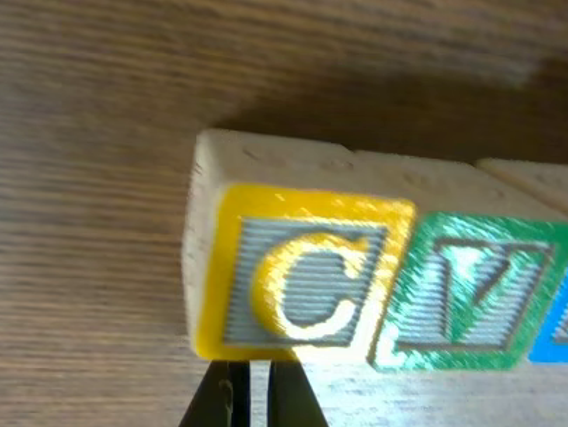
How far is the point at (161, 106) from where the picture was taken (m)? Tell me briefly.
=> The distance between the lens and the point at (161, 106) is 0.083 m.
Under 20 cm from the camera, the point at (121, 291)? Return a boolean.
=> true
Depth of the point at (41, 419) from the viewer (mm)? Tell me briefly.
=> The point at (41, 419) sits 104 mm from the camera.
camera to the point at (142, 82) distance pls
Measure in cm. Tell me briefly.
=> The camera sees the point at (142, 82) at a depth of 8.0 cm.
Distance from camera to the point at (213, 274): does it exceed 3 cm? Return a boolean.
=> true
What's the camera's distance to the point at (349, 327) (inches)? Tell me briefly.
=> The point at (349, 327) has a depth from the camera of 2.8 in.
